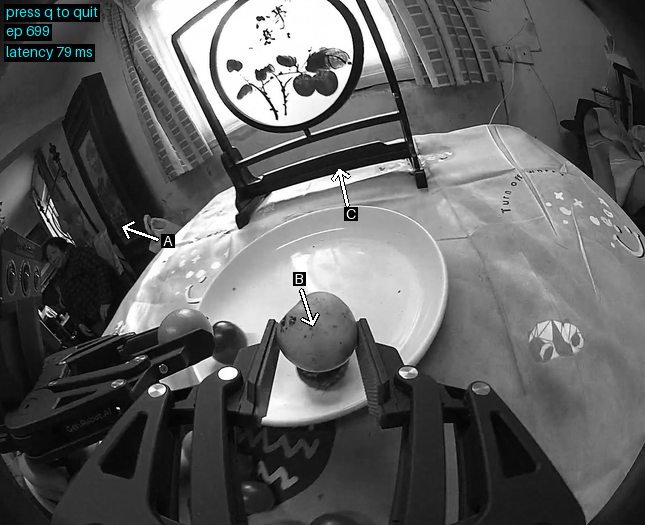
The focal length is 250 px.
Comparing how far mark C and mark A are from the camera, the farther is mark A.
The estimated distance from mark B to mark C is 38.7 cm.
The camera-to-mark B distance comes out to 10.5 cm.
